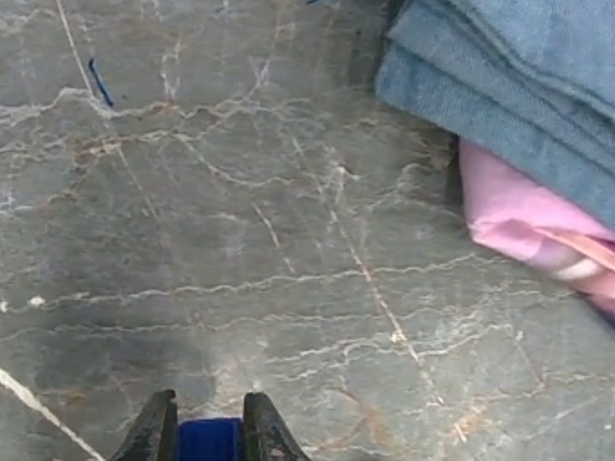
Query: How far forward, along the gripper's axis, is the pink cloth at (516, 216) from the tips of the jaws?
Result: I'd say 3.8cm.
Query: In the direction the gripper is pointing, how far off is the blue cloth at (597, 35)?
Result: 5.6cm ahead.
